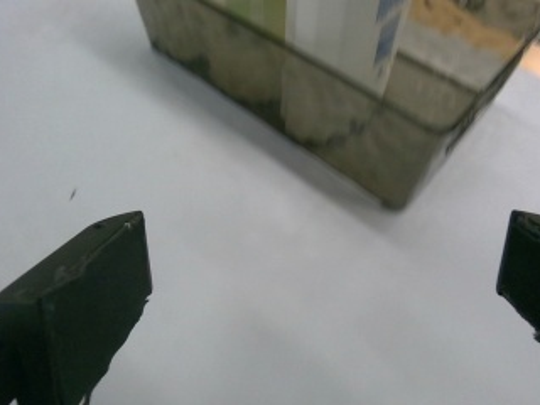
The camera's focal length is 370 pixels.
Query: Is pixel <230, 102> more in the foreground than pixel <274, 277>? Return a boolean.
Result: false
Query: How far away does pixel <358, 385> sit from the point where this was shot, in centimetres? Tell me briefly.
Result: Depth: 18.0 cm.
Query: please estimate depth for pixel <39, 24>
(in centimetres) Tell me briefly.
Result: Maybe 34.4 cm.
